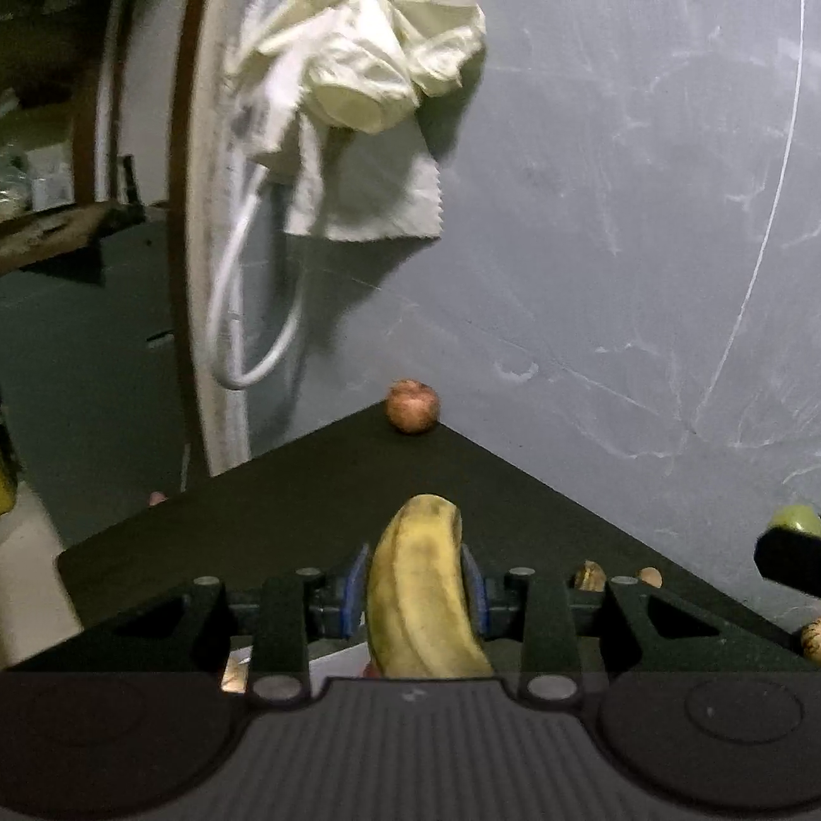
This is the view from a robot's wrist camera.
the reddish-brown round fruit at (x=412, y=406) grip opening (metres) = 0.066
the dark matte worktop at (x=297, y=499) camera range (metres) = 0.461
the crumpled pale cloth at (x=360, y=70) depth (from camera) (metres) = 0.318
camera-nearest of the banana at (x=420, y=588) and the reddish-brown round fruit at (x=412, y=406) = banana
